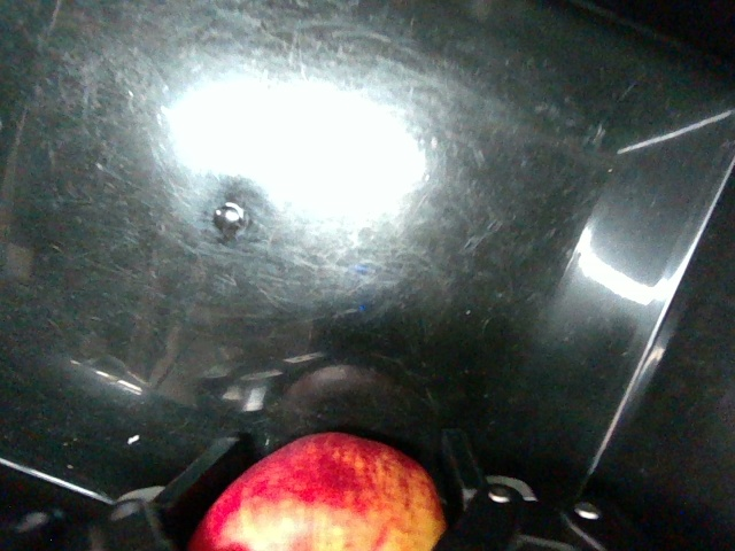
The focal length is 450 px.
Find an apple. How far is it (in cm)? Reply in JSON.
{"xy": [333, 490], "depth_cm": 11.0}
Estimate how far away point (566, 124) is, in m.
0.143
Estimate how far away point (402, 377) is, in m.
0.150
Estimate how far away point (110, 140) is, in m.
0.144
